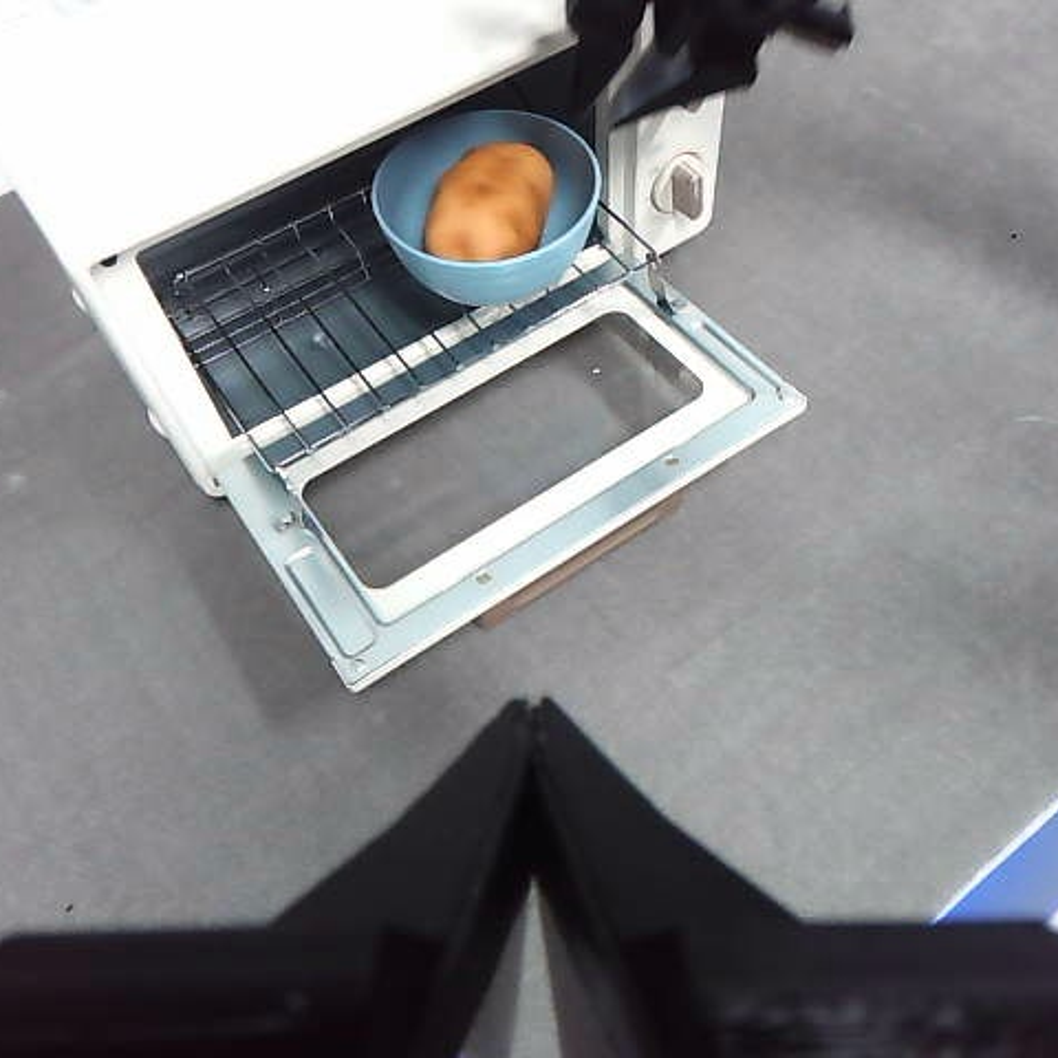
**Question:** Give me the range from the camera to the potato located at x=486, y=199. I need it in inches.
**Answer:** 20.5

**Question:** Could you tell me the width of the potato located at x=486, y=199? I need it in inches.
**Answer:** 2.5

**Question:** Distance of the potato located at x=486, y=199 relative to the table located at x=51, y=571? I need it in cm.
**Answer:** 32.1

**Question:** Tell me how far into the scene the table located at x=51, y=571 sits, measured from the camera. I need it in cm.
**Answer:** 57.2

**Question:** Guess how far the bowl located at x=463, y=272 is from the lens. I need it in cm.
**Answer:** 50.9

